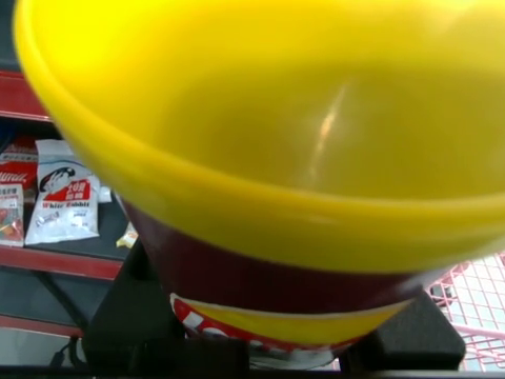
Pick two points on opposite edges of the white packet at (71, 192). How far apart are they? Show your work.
Physical span ≈ 11.6 cm
Edges: (38, 192), (98, 193)
Apparent span = √((98 − 38)² + (193 − 192)²) = 60 px
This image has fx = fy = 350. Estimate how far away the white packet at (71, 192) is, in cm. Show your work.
Depth = focal length × physical span ÷ apparent span = 350 × 11.6 ÷ 60 = 67.7 cm
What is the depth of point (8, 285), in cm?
101.3
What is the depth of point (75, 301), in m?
0.99
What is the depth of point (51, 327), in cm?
97.5
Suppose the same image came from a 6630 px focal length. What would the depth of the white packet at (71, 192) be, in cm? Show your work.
Depth = focal length × physical span ÷ apparent span = 6630 × 11.6 ÷ 60 = 1281.8 cm
